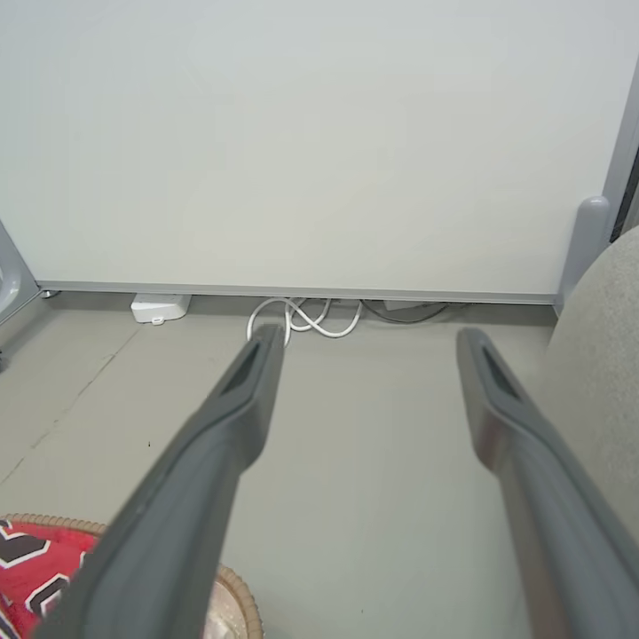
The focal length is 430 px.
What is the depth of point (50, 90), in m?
0.570
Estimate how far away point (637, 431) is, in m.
0.236
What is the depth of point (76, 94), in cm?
57.0
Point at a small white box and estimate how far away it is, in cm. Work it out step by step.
Location: (158, 309)
Edges: (131, 309), (186, 309)
Span in pixels = 186 - 131 = 55 px
Real span ~ 9.8 cm
Distance = focal length * real span / span in pixels = 430 * 9.8 / 55 = 76.6 cm
